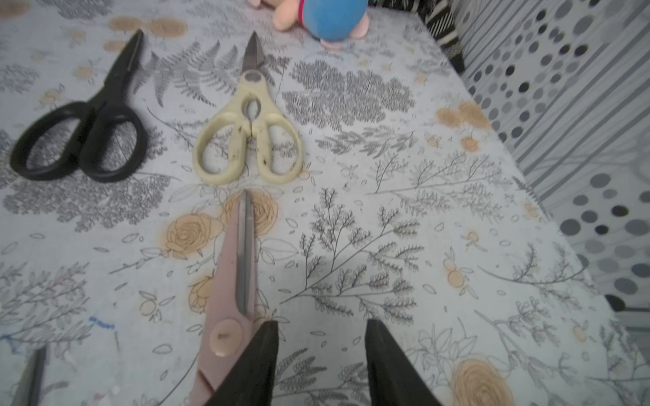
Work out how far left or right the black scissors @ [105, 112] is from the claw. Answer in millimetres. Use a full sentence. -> The side offset from the fingertips to the black scissors @ [105, 112] works out to 169 millimetres to the left.
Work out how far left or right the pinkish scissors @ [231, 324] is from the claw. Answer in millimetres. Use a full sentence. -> The side offset from the fingertips to the pinkish scissors @ [231, 324] works out to 50 millimetres to the left.
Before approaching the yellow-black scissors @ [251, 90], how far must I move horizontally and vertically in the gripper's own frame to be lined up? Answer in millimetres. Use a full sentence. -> To line the gripper up with the yellow-black scissors @ [251, 90] in its own frame, it should move 67 millimetres to the left and 80 millimetres up.
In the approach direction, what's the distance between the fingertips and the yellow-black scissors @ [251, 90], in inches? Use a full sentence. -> The forward offset of the yellow-black scissors @ [251, 90] from the gripper's fingertips along the tool axis is 6.7 inches.
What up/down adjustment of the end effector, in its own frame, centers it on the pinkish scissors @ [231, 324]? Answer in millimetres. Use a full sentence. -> In the gripper's own frame, the vertical correction needed to align with the pinkish scissors @ [231, 324] is 22 millimetres down.
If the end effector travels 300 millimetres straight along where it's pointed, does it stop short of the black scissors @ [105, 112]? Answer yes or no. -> no
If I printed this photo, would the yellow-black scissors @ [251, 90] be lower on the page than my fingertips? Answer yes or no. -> No.
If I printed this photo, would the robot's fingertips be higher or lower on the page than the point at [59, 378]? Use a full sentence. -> The robot's fingertips are higher in the photo.
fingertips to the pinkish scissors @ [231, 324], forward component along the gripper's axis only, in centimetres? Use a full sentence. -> Measured along the approach axis, the fingertips are short of the pinkish scissors @ [231, 324] by 2.0 centimetres.
